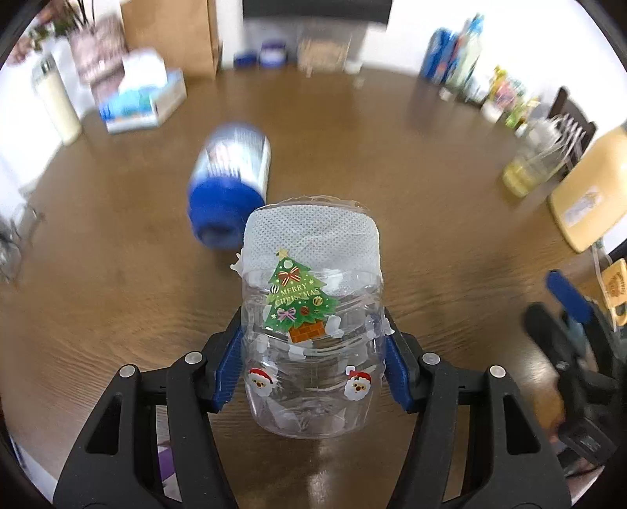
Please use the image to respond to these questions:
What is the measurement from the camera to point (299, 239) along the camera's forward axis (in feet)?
0.290

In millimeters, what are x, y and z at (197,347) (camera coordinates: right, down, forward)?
(-86, 74, 158)

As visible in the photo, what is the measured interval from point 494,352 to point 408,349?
17.8cm

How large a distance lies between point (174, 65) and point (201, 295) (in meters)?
0.497

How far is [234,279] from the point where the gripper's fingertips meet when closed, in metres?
0.084

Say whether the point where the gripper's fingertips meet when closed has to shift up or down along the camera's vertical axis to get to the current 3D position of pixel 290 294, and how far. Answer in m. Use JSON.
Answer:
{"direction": "up", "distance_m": 0.019}

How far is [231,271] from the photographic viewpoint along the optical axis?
0.623 feet

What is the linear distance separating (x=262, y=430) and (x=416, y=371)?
0.131 meters

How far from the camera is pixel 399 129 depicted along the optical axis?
0.310m

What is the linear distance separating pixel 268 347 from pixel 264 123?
297mm

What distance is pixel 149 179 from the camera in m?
0.233

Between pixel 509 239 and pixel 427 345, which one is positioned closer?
pixel 427 345

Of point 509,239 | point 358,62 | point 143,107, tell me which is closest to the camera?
point 509,239

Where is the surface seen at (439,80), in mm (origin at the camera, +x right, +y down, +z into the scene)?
(330, -437, 445)

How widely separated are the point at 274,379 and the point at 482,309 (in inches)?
8.36

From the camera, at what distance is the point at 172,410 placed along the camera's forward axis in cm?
4.8

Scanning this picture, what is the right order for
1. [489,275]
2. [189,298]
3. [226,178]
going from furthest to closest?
1. [489,275]
2. [189,298]
3. [226,178]

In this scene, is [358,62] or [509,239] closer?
[509,239]

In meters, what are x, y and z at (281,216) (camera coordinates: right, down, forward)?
(-0.012, -0.013, 0.094)

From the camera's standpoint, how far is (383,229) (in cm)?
22.0

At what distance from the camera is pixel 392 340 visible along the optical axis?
0.273 feet

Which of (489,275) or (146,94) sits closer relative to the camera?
(489,275)

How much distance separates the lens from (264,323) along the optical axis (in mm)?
82

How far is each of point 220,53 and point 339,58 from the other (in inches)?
10.08

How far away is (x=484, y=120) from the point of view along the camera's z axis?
0.400 m

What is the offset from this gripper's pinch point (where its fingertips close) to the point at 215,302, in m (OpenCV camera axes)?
(-0.075, 0.006, 0.046)

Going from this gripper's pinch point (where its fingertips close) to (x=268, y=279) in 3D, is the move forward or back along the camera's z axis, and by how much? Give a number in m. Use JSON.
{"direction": "back", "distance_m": 0.044}
